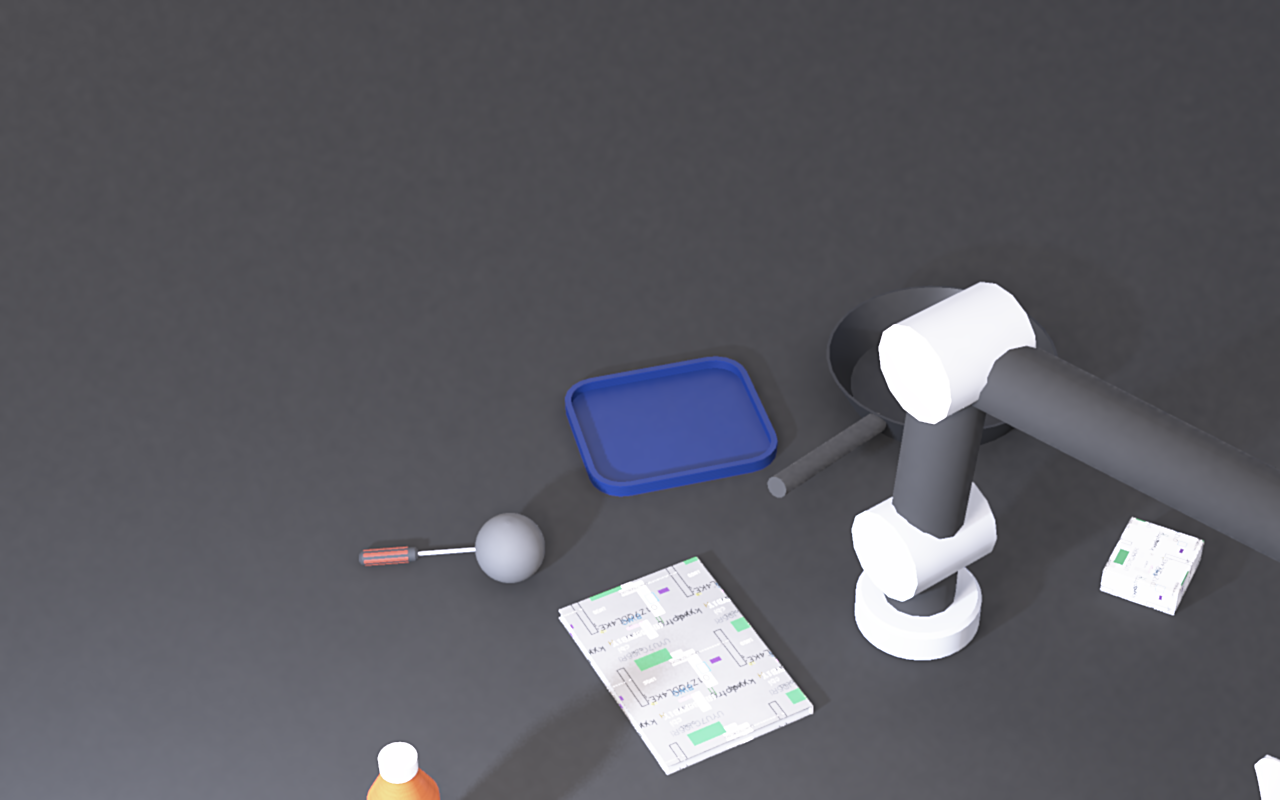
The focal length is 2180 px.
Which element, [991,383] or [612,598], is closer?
[991,383]

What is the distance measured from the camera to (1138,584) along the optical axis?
6.681 feet

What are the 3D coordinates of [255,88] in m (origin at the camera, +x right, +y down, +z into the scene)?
(-0.490, -0.397, 2.773)

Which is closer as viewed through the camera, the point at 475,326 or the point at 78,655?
the point at 78,655

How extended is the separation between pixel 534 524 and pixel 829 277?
55.1 cm

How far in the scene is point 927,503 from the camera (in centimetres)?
189.7

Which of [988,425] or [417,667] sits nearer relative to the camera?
[417,667]

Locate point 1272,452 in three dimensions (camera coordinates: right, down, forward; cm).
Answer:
(64.1, 5.3, 220.8)

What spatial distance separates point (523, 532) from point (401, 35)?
1033 mm

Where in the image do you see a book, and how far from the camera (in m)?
[684, 664], 1.989 m

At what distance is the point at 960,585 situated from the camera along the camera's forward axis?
6.644ft

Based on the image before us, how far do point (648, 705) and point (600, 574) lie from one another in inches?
7.24

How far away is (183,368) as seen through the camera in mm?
2347

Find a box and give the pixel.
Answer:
(1152, 565)

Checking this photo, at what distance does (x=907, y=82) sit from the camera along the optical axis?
9.026ft

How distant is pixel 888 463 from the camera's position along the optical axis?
2.207 metres

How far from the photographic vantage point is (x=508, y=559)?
6.712ft

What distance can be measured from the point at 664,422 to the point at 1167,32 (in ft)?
3.301

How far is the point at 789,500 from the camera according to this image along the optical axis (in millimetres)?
2169
